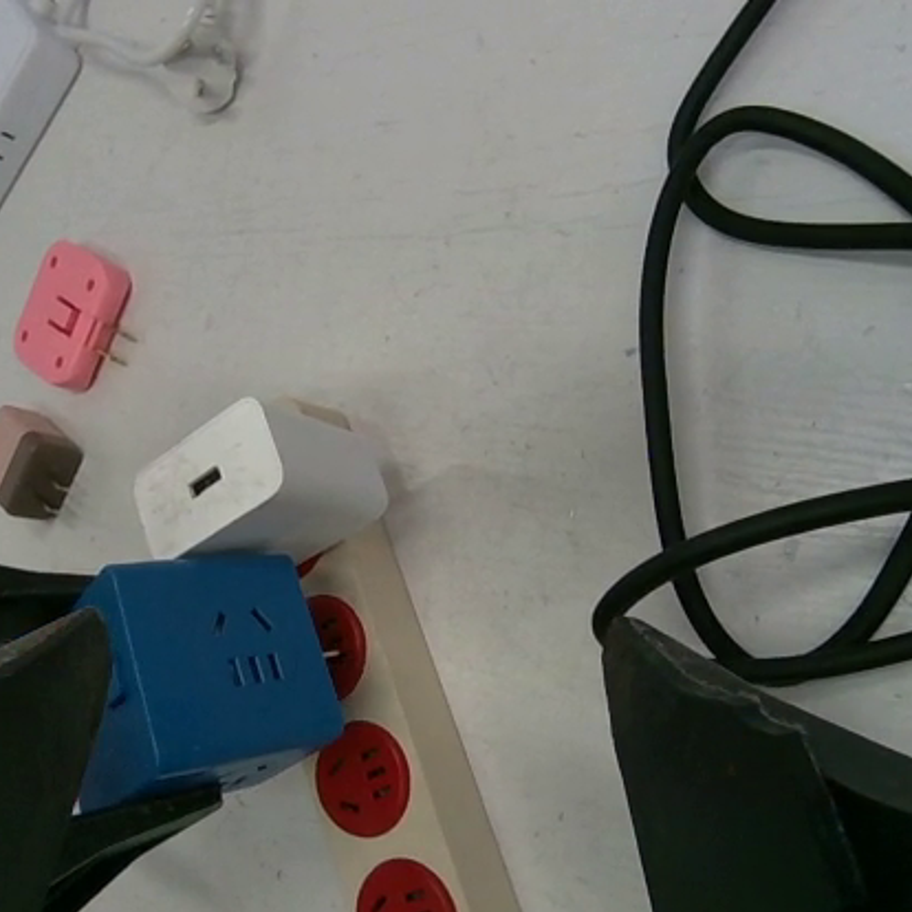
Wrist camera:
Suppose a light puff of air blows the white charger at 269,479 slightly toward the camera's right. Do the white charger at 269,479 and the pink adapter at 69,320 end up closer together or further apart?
further apart
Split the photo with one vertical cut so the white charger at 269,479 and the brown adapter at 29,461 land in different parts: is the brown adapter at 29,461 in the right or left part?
left
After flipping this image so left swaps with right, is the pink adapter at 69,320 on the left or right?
right
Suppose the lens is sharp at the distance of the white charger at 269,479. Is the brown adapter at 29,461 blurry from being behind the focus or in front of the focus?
behind the focus
